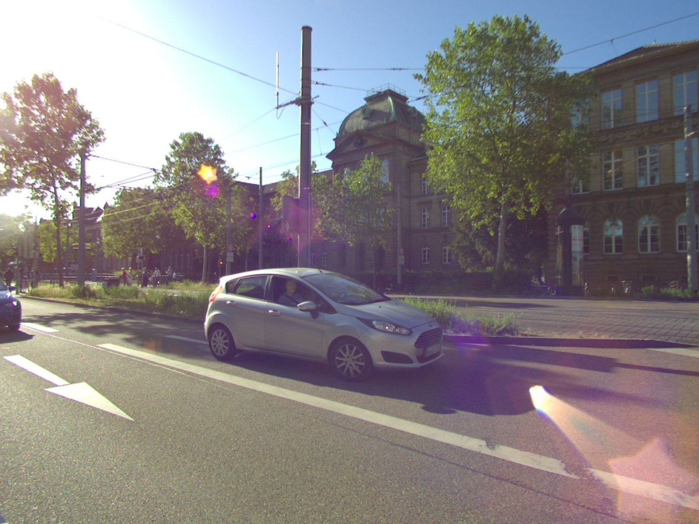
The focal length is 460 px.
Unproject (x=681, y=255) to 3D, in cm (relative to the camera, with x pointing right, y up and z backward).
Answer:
(2243, 40, -3236)

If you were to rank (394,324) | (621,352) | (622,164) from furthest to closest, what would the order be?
1. (622,164)
2. (621,352)
3. (394,324)

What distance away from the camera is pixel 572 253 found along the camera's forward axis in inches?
1048

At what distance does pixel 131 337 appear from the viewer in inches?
394

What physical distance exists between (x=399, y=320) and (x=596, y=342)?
4197 mm

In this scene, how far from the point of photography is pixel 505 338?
28.3ft

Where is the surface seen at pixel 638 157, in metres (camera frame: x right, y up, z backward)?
(20.91, 7.39, -34.44)

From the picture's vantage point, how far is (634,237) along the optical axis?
3401cm

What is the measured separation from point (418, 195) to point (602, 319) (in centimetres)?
5162

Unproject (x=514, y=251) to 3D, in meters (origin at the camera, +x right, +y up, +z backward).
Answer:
(13.76, 0.88, -39.24)

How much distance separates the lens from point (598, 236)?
117 ft

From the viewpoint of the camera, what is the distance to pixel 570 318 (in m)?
12.6

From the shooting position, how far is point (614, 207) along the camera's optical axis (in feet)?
114

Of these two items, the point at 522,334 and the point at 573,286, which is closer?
the point at 522,334

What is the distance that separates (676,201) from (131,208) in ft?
218

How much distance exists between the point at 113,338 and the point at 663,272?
116 feet

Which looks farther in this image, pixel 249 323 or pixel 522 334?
pixel 522 334

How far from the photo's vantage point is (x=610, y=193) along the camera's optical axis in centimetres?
3483

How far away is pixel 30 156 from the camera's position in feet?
75.2

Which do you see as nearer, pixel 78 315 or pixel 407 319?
pixel 407 319

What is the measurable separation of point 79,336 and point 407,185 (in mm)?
56855

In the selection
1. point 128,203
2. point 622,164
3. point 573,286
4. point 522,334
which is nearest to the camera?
point 522,334

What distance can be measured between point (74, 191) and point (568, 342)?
25878 millimetres
